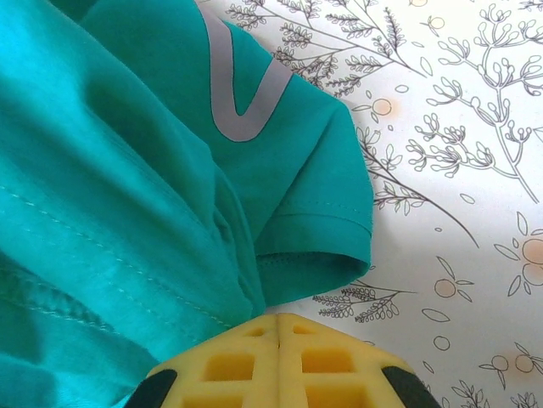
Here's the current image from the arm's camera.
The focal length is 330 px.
So how far away from us is the t-shirt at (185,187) in this picture? Use a full sentence.
Answer: In camera coordinates, the t-shirt has a depth of 9.4 cm.
What left-right shift would put the TCP in line with the t-shirt? Use a full sentence.
Answer: The side-to-side move that centers the gripper on the t-shirt is 2.6 cm to the left.
As viewed from the wrist camera, by how much is the t-shirt above or below the gripper's line? Use a full sentence.
Answer: To line the gripper up with the t-shirt in its own frame, it must move 3.6 cm up.
